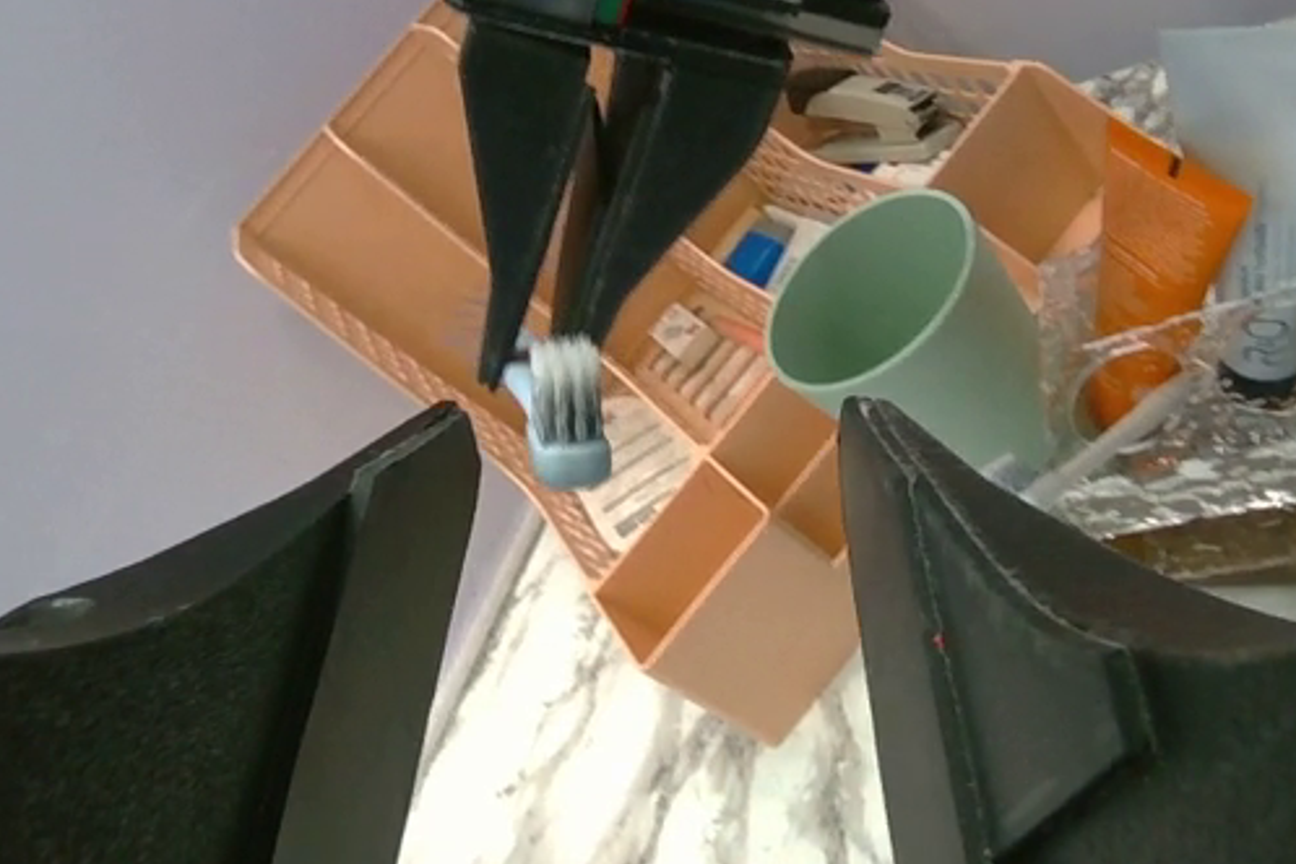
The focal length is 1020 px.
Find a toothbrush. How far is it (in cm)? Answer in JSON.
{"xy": [553, 376], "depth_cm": 12.9}
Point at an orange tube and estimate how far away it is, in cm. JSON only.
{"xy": [1172, 225], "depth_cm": 28.9}
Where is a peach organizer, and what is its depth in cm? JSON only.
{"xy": [378, 245], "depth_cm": 62.9}
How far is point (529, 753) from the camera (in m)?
0.564
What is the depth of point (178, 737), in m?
0.065
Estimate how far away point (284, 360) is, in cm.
63.9
